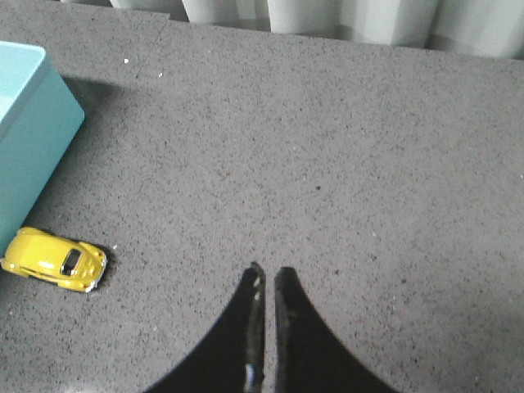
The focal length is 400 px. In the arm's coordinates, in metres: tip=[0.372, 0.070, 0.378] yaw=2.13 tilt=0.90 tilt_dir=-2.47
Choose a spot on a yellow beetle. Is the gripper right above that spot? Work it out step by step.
Yellow beetle: pixel (66, 262)
Where the gripper would land: (313, 379)
Error right in the picture: about -0.221 m
Error up in the picture: about 0.105 m
Picture right, in the arm's axes = (cos(yaw), sin(yaw)) = (cos(2.13), sin(2.13)) = (-0.531, 0.848)
Picture up, in the arm's axes = (-sin(yaw), cos(yaw)) = (-0.848, -0.531)
Move = error right * picture right + error up * picture up = -0.221 * (-0.531, 0.848) + 0.105 * (-0.848, -0.531) = (0.028, -0.243) m
New position = tip + move = (0.372, 0.070) + (0.028, -0.243) = (0.400, -0.173) m
Length of the move = sqrt(0.028^2 + (-0.243)^2) = 0.245 m
Lined up (within 0.02 m)? 0.245 >= 0.02, so no
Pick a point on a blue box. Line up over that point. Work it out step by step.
Blue box: pixel (41, 114)
Where the gripper would land: (313, 379)
Error right in the picture: about -0.258 m
Error up in the picture: about 0.256 m
Picture right, in the arm's axes = (cos(yaw), sin(yaw)) = (cos(2.13), sin(2.13)) = (-0.531, 0.848)
Picture up, in the arm's axes = (-sin(yaw), cos(yaw)) = (-0.848, -0.531)
Move = error right * picture right + error up * picture up = -0.258 * (-0.531, 0.848) + 0.256 * (-0.848, -0.531) = (-0.080, -0.355) m
New position = tip + move = (0.372, 0.070) + (-0.080, -0.355) = (0.292, -0.285) m
Length of the move = sqrt((-0.080)^2 + (-0.355)^2) = 0.364 m
Lined up already (within 0.02 m)? 0.364 >= 0.02, so no
